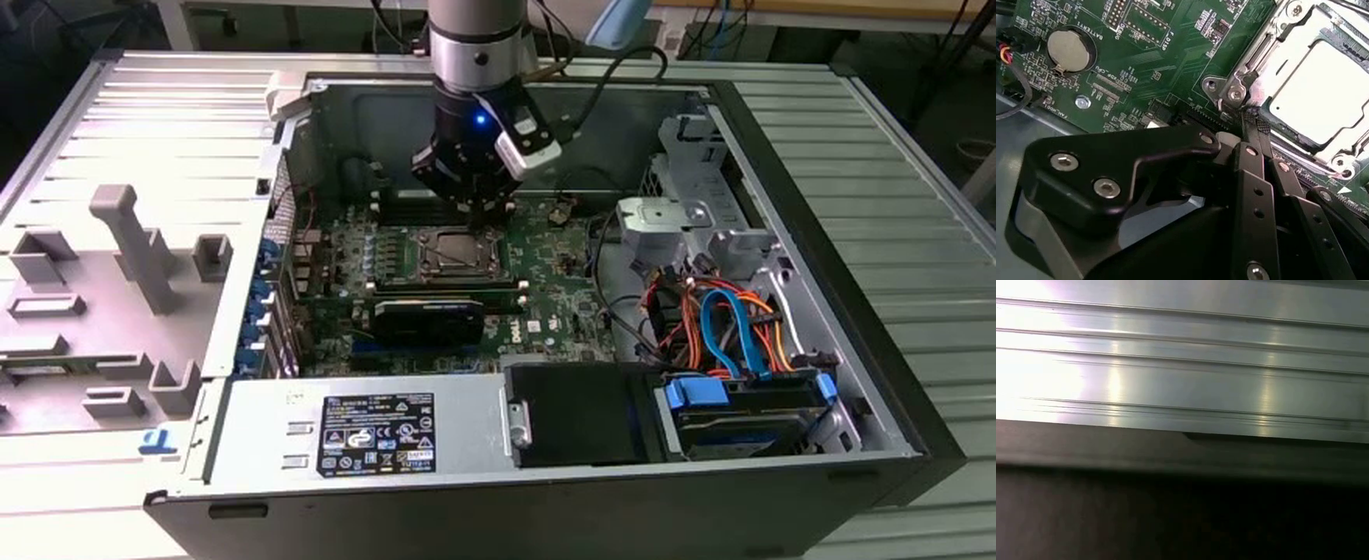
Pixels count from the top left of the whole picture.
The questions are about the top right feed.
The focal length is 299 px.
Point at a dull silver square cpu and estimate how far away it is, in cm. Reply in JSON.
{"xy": [1326, 93], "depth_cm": 14.4}
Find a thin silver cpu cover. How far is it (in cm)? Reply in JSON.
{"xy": [1288, 36], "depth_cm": 13.3}
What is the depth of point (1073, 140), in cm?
8.2
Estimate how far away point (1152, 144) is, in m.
0.10
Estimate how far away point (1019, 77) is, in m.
0.14
